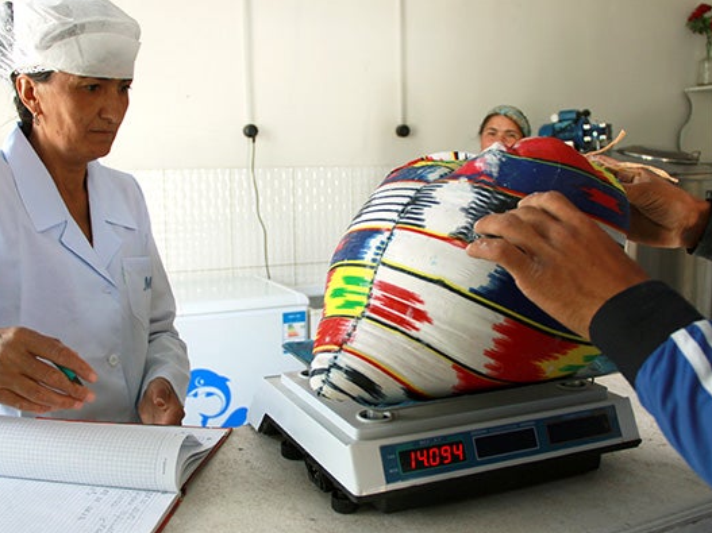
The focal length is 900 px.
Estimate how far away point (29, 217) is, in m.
1.304
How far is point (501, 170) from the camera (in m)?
0.899
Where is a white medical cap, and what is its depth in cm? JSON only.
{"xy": [60, 33], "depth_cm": 128.1}
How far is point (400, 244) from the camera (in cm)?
90.7
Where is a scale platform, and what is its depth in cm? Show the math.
Position in the image: (443, 439)
Edges: (254, 428), (638, 433)
Apparent span = √((638 - 254)² + (433 - 428)²) = 384 px
Physical span ≈ 41.1 cm
Distance from the camera = focal length · physical span / apparent span = 900 · 41.1 / 384 = 96.3 cm
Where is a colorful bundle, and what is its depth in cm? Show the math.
Position in the image: (446, 289)
Edges: (319, 394), (587, 159)
Apparent span = √((587 - 319)² + (394 - 159)²) = 356 px
Physical span ≈ 35.9 cm
Distance from the camera = focal length · physical span / apparent span = 900 · 35.9 / 356 = 90.8 cm
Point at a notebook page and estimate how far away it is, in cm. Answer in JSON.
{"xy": [65, 451], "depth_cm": 101.1}
